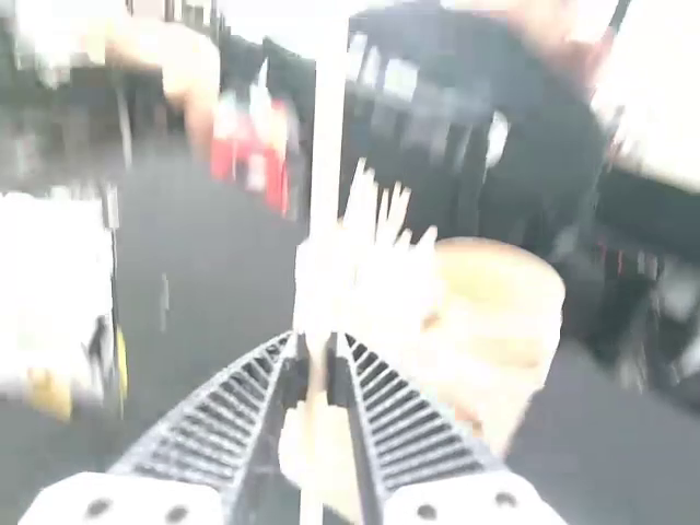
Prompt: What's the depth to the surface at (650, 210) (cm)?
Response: around 139.1 centimetres

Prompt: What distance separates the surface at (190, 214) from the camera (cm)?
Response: around 60.6 centimetres

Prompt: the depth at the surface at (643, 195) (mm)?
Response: around 1380 millimetres

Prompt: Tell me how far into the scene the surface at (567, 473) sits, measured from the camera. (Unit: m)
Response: around 0.365 metres

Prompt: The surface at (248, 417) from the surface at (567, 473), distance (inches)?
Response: around 13.8 inches

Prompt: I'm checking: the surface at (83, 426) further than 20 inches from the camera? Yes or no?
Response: no

